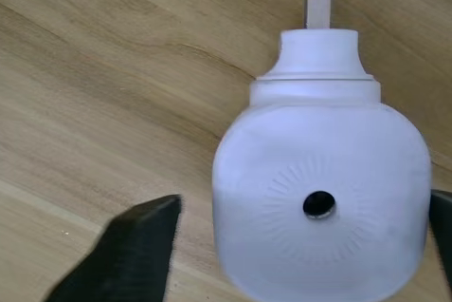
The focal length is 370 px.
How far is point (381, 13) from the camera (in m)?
0.111
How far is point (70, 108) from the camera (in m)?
0.126
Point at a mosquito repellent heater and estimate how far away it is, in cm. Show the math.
Position in the image: (321, 212)
Endpoints: (222, 139), (423, 139)
Apparent span = 423 - 222 = 201 px
Actual span ≈ 4.8 cm
Depth = focal length * actual span / apparent span = 370 * 4.8 / 201 = 8.8 cm
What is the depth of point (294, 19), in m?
0.113
